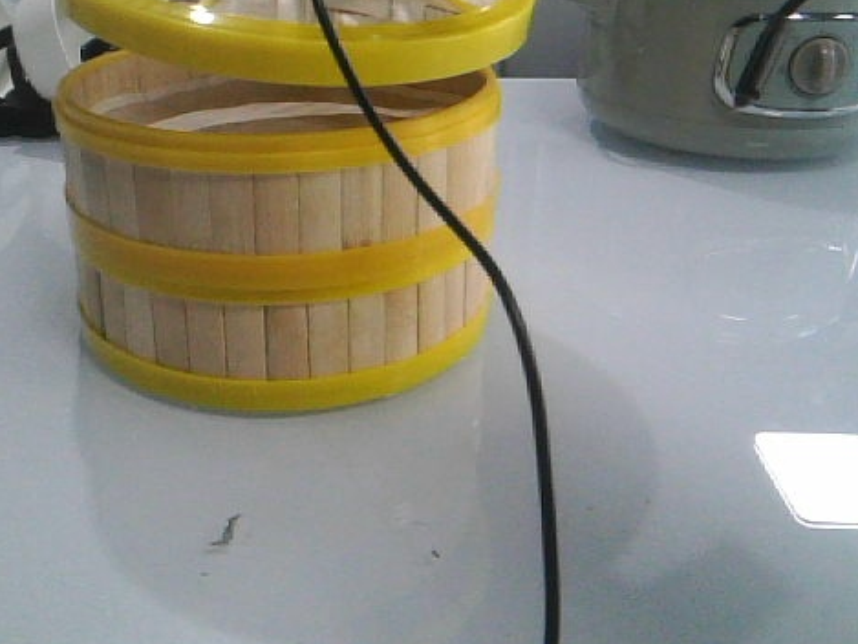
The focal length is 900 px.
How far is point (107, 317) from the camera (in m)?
0.42
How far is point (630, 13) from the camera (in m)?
0.69
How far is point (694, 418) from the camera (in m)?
0.40
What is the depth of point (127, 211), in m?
0.38
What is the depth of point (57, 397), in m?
0.42
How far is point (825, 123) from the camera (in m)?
0.65
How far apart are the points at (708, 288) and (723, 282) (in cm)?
1.2
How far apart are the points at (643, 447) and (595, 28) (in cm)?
43.3
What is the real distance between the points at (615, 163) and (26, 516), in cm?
52.7
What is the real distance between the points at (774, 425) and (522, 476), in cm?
12.1
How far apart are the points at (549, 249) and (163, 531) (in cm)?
31.8
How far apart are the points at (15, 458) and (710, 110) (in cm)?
53.0
